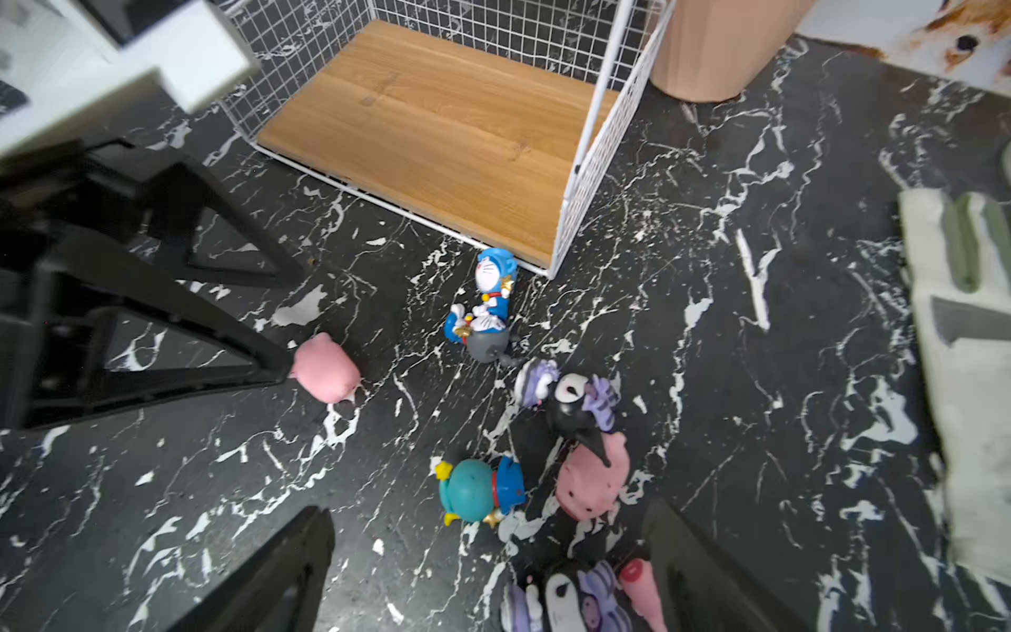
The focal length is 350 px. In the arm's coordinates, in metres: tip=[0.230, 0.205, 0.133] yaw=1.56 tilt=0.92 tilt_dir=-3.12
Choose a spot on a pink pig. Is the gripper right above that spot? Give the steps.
Pink pig: pixel (591, 483)
Going straight down, the gripper lands at: (499, 514)
Error right in the image ≈ 0.049 m
Error up in the image ≈ 0.014 m
Image right, in the arm's axes = (cos(yaw), sin(yaw)) = (cos(1.56), sin(1.56)) = (0.011, 1.000)
Image up, in the arm's axes = (-sin(yaw), cos(yaw)) = (-1.000, 0.011)
Move = error right × image right + error up × image up = 0.049 × (0.011, 1.000) + 0.014 × (-1.000, 0.011) = (-0.013, 0.049) m
New position = tip + move = (0.230, 0.205) + (-0.013, 0.049) = (0.217, 0.254) m
Distance to move = √((-0.013)² + 0.049²) = 0.051 m
Lined up (within 0.02 m)? 0.051 ≥ 0.02, so no
